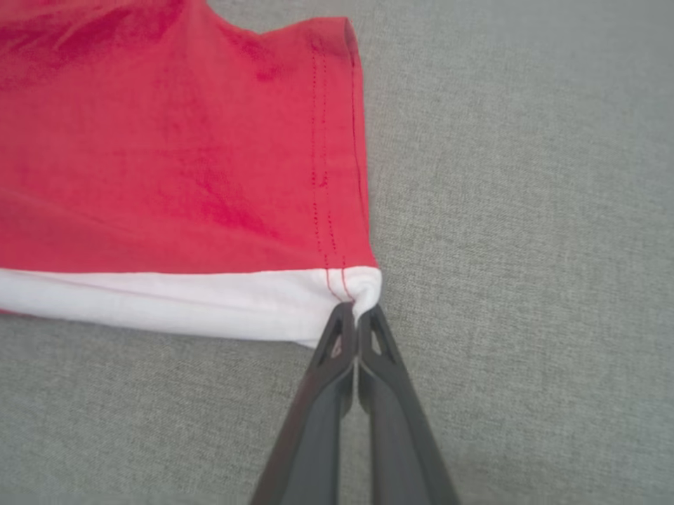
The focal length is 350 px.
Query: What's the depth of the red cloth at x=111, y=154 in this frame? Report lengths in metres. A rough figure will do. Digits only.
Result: 0.16
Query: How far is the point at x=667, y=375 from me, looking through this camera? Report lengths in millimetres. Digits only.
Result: 119
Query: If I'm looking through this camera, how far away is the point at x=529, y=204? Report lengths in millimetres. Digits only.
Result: 138
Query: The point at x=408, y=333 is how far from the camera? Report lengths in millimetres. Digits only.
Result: 127
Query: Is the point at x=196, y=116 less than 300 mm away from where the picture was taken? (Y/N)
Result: Y
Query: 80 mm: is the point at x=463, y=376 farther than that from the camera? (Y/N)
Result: Y
